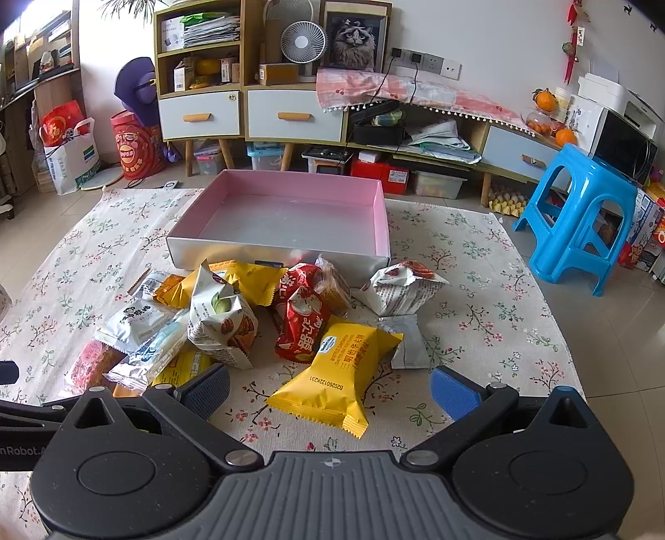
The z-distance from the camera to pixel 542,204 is 39 inches.
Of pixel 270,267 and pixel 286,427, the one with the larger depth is pixel 270,267.
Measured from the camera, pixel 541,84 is 36 inches away.
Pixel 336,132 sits 41 inches from the camera.
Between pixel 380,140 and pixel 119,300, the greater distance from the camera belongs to pixel 380,140.
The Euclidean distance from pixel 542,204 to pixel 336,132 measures 34 inches.
